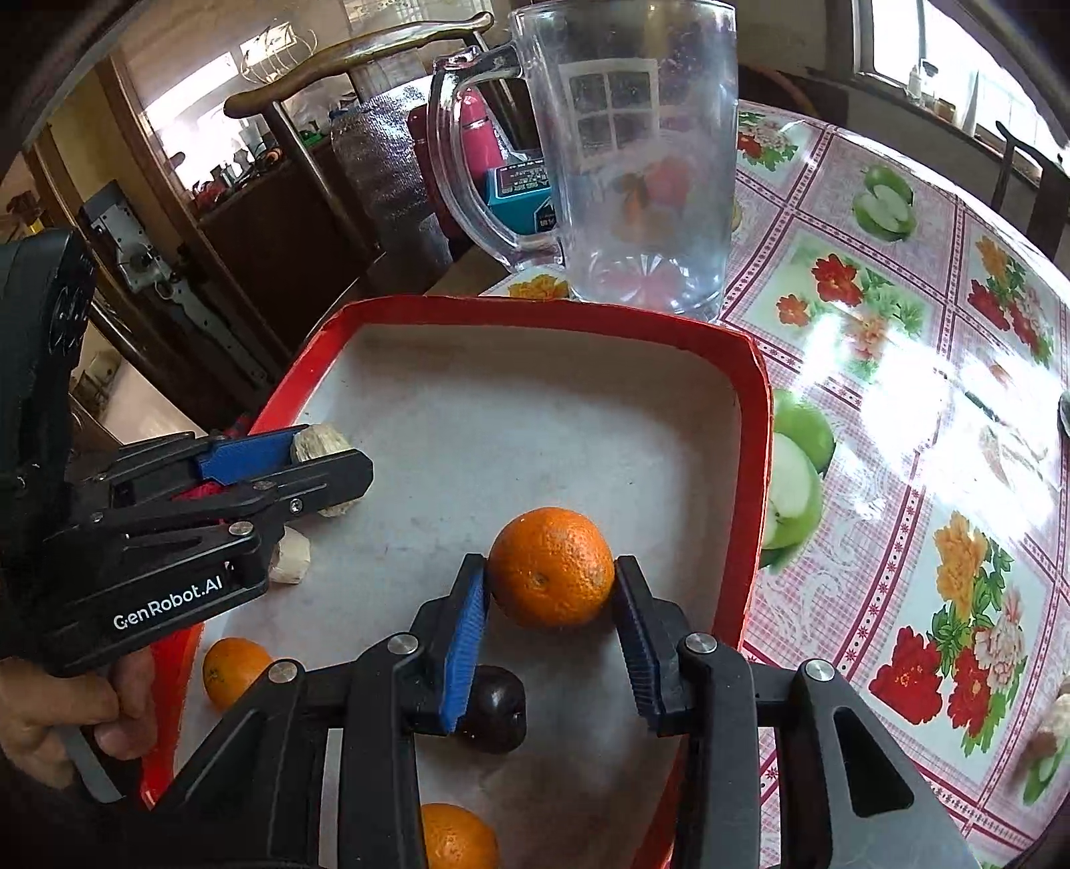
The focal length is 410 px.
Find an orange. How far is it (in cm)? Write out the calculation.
Position in the image: (552, 559)
Edges: (487, 567), (614, 567)
Span in the image = 614 − 487 = 127 px
Real span ≈ 3.5 cm
Depth = focal length × real span ÷ span in the image = 410 × 3.5 ÷ 127 = 11.3 cm
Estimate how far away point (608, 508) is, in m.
0.140
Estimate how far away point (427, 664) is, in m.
0.074
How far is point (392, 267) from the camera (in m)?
0.330
